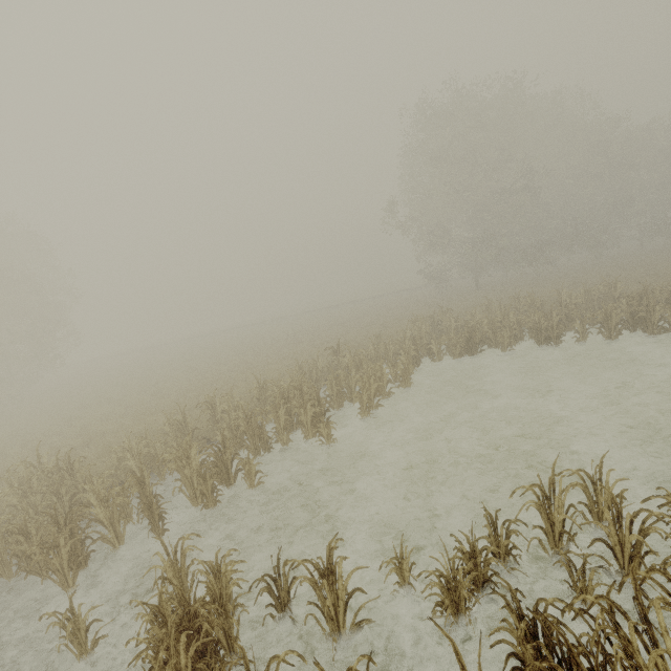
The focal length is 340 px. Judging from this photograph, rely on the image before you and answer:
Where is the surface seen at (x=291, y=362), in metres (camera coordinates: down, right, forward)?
(1.61, -2.62, 20.19)

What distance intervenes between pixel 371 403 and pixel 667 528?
759cm

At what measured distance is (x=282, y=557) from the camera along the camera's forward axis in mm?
6867

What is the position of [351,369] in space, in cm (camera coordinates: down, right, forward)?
(135, 64, 1331)

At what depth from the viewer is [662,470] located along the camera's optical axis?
7047mm

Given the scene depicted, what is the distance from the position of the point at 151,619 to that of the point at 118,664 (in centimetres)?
197

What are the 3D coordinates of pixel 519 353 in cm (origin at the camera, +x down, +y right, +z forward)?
(84, 844, 1538)

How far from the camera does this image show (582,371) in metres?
12.5

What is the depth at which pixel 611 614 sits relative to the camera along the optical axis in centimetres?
312

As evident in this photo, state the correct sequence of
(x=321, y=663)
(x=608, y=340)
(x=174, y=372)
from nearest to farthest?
1. (x=321, y=663)
2. (x=608, y=340)
3. (x=174, y=372)

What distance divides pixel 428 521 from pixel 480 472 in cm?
206

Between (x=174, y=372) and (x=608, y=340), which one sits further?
(x=174, y=372)

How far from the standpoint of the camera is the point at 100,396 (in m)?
22.0

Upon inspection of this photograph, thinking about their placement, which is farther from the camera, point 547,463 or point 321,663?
point 547,463

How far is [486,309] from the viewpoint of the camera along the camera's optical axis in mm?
19109

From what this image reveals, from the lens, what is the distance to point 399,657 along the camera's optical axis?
4.77 metres

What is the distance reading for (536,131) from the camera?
29.5 m

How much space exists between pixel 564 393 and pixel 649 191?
33.6 m

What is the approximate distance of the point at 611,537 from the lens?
4.68 meters

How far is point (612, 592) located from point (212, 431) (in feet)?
35.9

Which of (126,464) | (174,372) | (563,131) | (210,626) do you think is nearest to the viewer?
(210,626)
